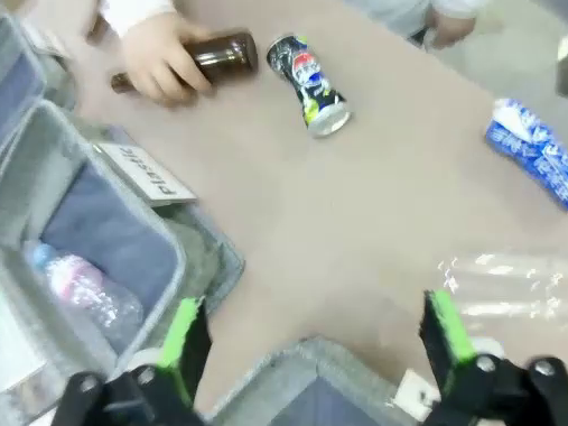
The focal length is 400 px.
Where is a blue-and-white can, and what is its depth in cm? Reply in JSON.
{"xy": [542, 166], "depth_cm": 34.9}
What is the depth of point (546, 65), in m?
1.28
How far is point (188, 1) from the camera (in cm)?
52.9
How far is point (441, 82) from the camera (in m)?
0.43
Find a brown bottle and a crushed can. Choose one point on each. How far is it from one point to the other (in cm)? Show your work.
Brown bottle: pixel (223, 55), depth ≈ 43.5 cm
Crushed can: pixel (307, 83), depth ≈ 40.4 cm
Gap in the image plane ≈ 10.5 cm
Depth gap = 43.5 - 40.4 = 3.1 cm
Distance = √(gap in the image plane² + depth gap²) = √(10.5² + 3.1²) = 10.9 cm
